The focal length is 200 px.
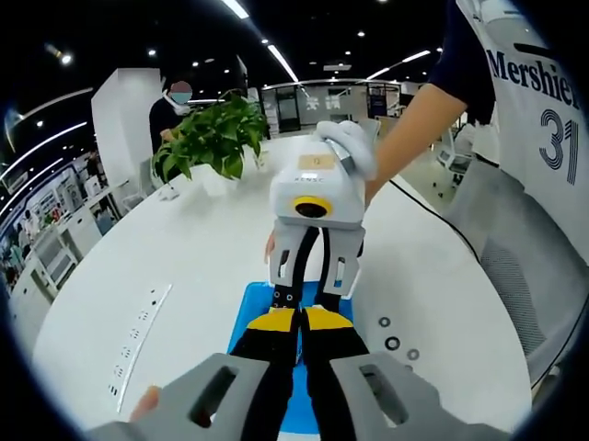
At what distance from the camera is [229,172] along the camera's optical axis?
53.1 centimetres

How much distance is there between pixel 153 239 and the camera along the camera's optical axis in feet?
1.459

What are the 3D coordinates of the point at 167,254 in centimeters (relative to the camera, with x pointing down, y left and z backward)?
(7.6, 30.3, -37.8)

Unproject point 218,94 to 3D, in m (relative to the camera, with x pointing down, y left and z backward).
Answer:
(-3.253, 1.997, -3.862)

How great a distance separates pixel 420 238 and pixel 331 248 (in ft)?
0.843

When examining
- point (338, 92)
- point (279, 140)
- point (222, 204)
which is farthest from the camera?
point (338, 92)

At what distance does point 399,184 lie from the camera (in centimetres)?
53.4

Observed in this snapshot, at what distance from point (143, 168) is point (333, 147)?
8.186ft

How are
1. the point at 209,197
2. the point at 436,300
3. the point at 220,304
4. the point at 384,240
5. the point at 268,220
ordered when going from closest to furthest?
the point at 436,300 < the point at 220,304 < the point at 384,240 < the point at 268,220 < the point at 209,197

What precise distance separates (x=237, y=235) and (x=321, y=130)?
32.3cm

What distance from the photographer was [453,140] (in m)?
1.398

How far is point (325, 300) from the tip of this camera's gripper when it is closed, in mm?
48

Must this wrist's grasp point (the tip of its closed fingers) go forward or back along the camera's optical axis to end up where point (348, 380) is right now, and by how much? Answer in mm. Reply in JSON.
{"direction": "back", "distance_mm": 73}

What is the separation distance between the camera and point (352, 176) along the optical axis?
14.0cm

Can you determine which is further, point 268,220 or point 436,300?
point 268,220

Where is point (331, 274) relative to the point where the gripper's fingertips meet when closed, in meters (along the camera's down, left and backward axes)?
(-0.013, -0.027, -0.047)

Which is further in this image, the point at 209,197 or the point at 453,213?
the point at 209,197

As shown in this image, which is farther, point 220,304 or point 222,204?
point 222,204

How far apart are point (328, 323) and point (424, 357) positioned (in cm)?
17.9

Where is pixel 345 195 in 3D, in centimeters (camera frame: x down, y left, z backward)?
(-1.8, -3.3, -12.7)

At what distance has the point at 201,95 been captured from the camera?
144.65 inches

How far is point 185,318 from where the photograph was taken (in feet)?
0.770

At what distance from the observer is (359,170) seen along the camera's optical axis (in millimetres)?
137

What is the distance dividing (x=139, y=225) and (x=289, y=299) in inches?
26.94

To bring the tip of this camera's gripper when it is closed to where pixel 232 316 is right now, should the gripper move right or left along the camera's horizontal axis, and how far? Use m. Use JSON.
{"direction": "left", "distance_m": 0.095}

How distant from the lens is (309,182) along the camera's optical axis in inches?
4.91

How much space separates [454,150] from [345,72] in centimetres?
457.6
